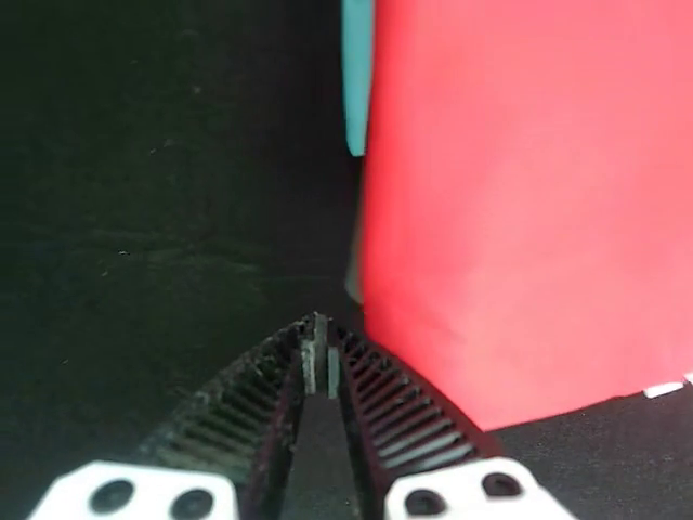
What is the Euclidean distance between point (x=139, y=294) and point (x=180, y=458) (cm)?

13.8

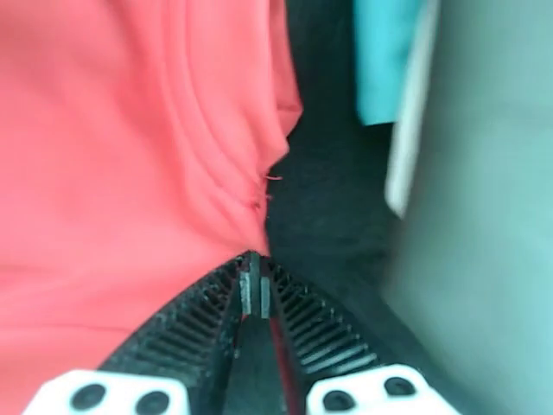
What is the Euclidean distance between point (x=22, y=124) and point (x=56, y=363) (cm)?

9.2

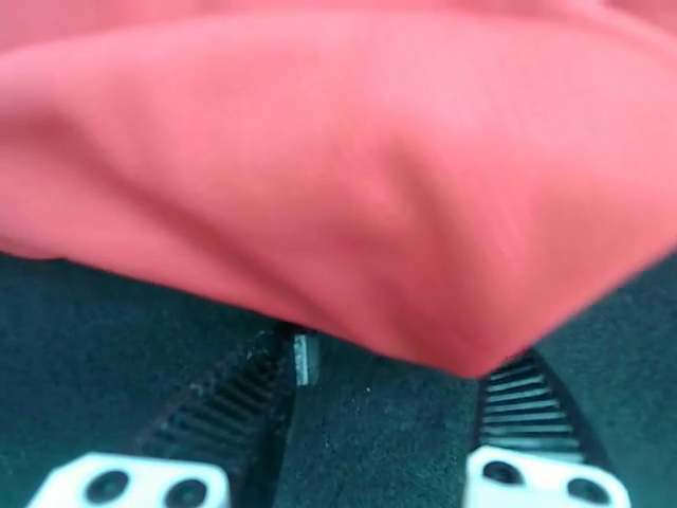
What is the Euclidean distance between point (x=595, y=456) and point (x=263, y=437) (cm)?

5.7

